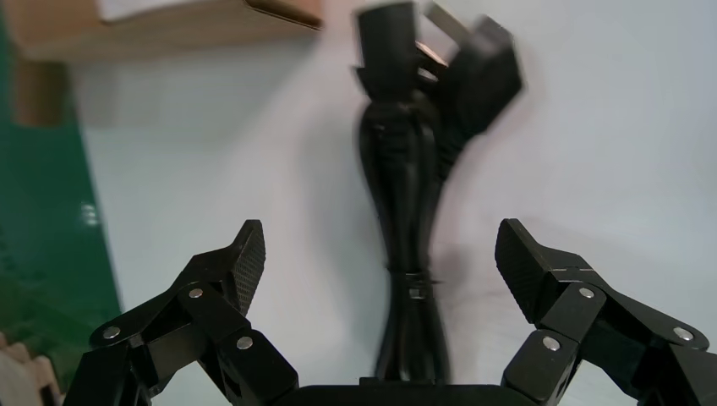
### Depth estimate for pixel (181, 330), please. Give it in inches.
3.9 in.

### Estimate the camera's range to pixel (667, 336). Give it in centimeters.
8.8 cm.

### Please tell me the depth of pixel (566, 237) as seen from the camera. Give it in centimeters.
16.1 cm.

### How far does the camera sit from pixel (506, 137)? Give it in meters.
0.161 m.

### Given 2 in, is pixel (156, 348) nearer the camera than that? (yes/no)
No.

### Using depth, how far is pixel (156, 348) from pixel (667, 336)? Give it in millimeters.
126 mm.

